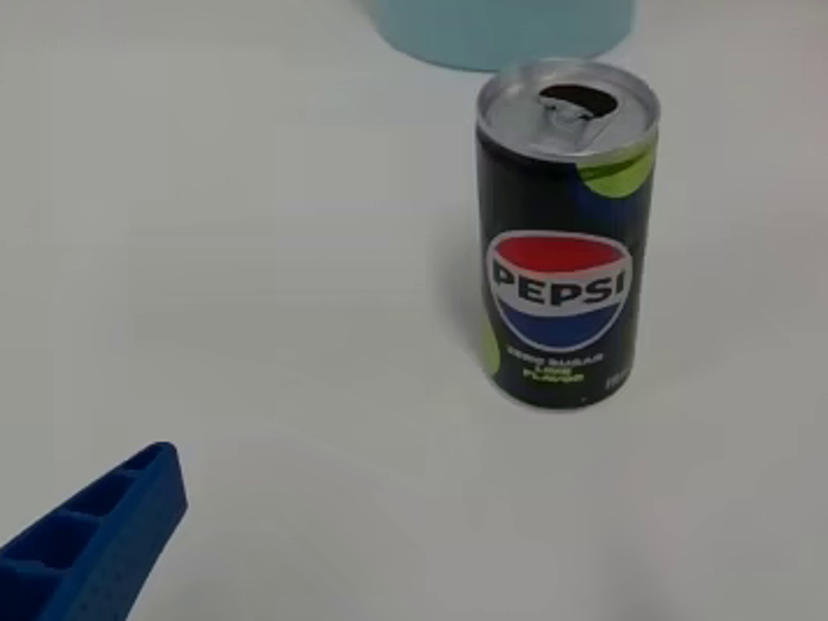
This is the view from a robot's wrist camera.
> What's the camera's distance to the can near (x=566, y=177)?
9.6 inches
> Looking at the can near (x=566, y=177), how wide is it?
1.9 inches
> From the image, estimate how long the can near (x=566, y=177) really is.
4.3 inches
